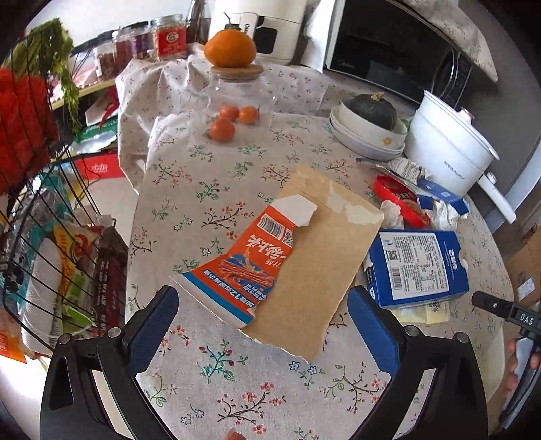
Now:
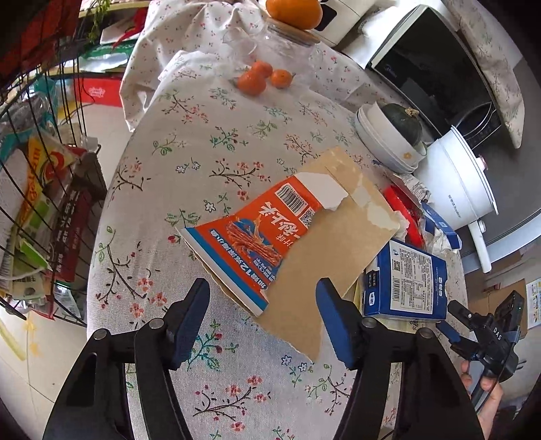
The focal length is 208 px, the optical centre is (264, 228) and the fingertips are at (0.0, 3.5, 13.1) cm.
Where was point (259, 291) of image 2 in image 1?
[245, 309]
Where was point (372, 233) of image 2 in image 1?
[357, 232]
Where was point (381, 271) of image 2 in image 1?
[375, 265]
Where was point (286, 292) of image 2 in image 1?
[280, 306]
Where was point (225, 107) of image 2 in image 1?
[203, 162]
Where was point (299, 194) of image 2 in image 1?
[276, 220]
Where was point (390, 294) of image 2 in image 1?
[390, 285]
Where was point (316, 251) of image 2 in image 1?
[305, 264]
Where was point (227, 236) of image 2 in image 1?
[219, 272]
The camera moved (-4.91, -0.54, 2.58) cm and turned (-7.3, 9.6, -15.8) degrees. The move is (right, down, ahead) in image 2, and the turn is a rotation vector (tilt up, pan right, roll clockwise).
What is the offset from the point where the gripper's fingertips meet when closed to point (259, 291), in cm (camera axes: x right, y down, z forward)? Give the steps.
In image 1: (245, 309)
Lens distortion: small
Without the rotation = (245, 309) rotated by (7.3, -9.6, 15.8) degrees = (193, 270)
Disparity in x = 193 − 259 = -66 px
Pixels from centre = 193 − 264 = -71 px
Depth = (focal length × move right − pixels from centre × move ahead) ÷ disparity = (208 × (-4.91) − (-71) × 2.58) ÷ (-66) = (-1021.28 − (-183.18)) ÷ (-66) = -838.1 ÷ (-66) = 12.7 cm
Right of the camera ≈ -0.3 cm
Down from the camera ≈ 4.0 cm
Offset = (right, down, depth) − fingertips = (-0.3, 4.0, 12.7) − (0.0, 3.5, 13.1) = (-0.3, 0.5, -0.4) cm
Between the fingers? yes
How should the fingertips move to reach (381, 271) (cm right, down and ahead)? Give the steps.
In image 1: (375, 265)
Lens distortion: too large to triangulate
Depth ≈ 18.2 cm
Right of the camera ≈ 11.7 cm
Down from the camera ≈ 4.3 cm
Offset = (right, down, depth) − fingertips = (11.7, 4.3, 18.2) − (0.0, 3.5, 13.1) = (11.7, 0.8, 5.1) cm
Between the fingers? no
